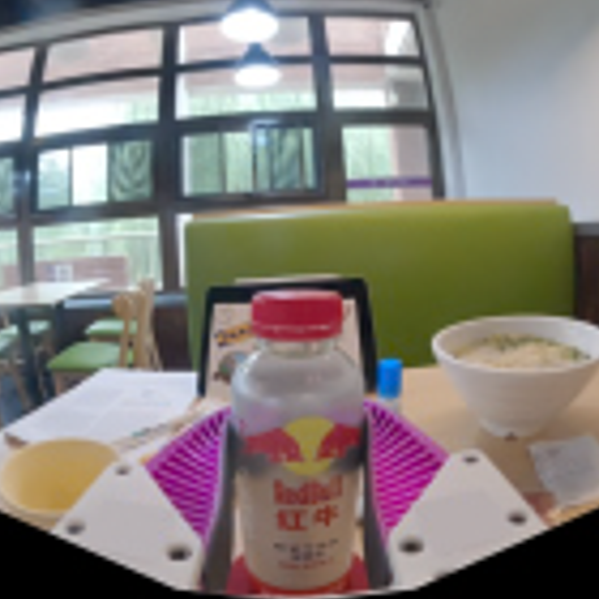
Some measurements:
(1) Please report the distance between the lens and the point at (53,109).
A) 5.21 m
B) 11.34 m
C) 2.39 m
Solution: C)
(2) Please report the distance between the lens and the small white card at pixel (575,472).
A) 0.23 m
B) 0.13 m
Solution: A)
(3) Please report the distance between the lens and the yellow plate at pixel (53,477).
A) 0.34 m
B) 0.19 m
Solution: B)
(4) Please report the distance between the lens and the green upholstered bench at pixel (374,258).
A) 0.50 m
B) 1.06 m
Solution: B)
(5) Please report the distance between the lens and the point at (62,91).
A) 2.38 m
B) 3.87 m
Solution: A)
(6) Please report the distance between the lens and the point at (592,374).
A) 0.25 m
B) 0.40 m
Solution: A)
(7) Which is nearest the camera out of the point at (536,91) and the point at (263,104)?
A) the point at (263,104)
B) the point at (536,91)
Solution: B)
